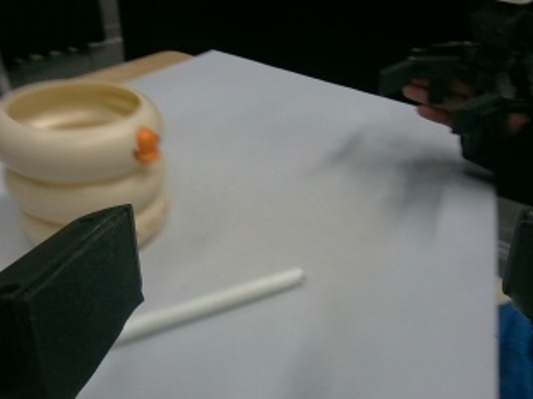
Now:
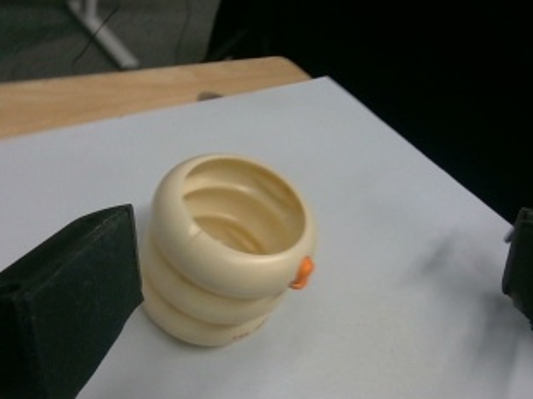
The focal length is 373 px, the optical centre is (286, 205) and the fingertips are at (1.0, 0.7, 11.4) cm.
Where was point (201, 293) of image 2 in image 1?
[55, 190]
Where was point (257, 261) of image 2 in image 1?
[97, 137]
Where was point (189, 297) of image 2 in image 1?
[47, 200]
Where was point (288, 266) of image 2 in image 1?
[126, 135]
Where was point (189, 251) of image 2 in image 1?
[35, 154]
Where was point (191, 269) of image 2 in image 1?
[41, 170]
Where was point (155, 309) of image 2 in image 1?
[30, 230]
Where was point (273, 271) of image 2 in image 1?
[109, 141]
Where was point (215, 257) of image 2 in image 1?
[59, 148]
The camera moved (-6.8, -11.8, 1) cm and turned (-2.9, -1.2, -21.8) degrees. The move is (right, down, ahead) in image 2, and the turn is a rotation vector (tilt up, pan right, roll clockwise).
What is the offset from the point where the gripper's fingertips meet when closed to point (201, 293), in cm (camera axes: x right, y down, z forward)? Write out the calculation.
In image 1: (55, 190)
Lens distortion: small
Corrected for the turn = (55, 190) rotated by (2.9, 1.2, 21.8) degrees = (89, 89)
Shift in y = 89 - 293 = -204 px
Pixels from centre = 89 - 205 = -116 px
Depth = (focal length · move down - pixels from centre · move ahead) / shift = (373 · (-11.8) - (-116) · 1) / (-204) = (-4401.4 - (-116)) / (-204) = -4285.4 / (-204) = 21.0 cm
Right of the camera = (x - centre x) · depth / focal length = (201 - 286) · 21.0 / 373 = -4.8 cm
Down from the camera = (y - centre y) · depth / focal length = (293 - 205) · 21.0 / 373 = 5.0 cm
From the fingertips = (right, down, depth) - fingertips = (-4.8, 5.0, 21.0) - (1.0, 0.7, 11.4) = (-5.8, 4.3, 9.6) cm
Between the fingers? no
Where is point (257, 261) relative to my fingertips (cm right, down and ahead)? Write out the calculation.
In image 1: (97, 137)
Lens distortion: small
Corrected for the turn = (97, 137) rotated by (2.9, 1.2, 21.8) degrees = (146, 54)
Shift in y = 54 - 261 = -207 px
Pixels from centre = 54 - 205 = -151 px
Depth = (focal length · move down - pixels from centre · move ahead) / shift = (373 · (-11.8) - (-151) · 1) / (-207) = (-4401.4 - (-151)) / (-207) = -4250.4 / (-207) = 20.5 cm
Right of the camera = (x - centre x) · depth / focal length = (257 - 286) · 20.5 / 373 = -1.6 cm
Down from the camera = (y - centre y) · depth / focal length = (261 - 205) · 20.5 / 373 = 3.1 cm
From the fingertips = (right, down, depth) - fingertips = (-1.6, 3.1, 20.5) - (1.0, 0.7, 11.4) = (-2.6, 2.4, 9.1) cm
Between the fingers? no
